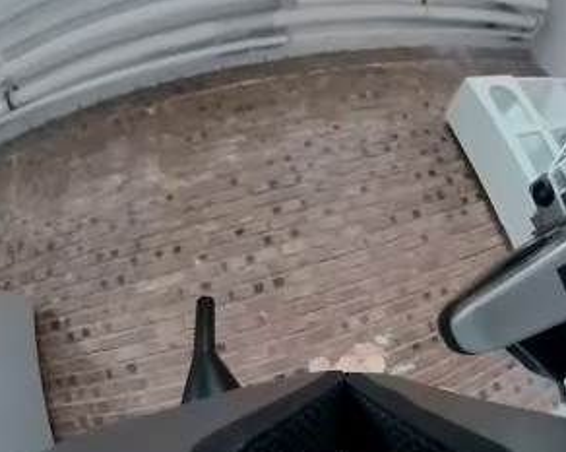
How far from the camera would you say the surface at (437, 311) is in centimetres? Reply in plain English. It's roughly 105.8 centimetres from the lens.
How far from the camera would you say the surface at (499, 226) is in centimetres? Reply in plain English. It's roughly 117.0 centimetres from the lens.
How far from the camera would you say the surface at (218, 280) is in centimetres? Reply in plain English. It's roughly 115.6 centimetres from the lens.
How far from the camera would you say the surface at (415, 138) is in centimetres? Reply in plain English. It's roughly 136.1 centimetres from the lens.
How far from the camera would you say the surface at (489, 390) is in centimetres? Reply in plain English. It's roughly 91.6 centimetres from the lens.
How far from the camera would you say the surface at (361, 158) is in centimetres? Reply in plain English. It's roughly 132.7 centimetres from the lens.
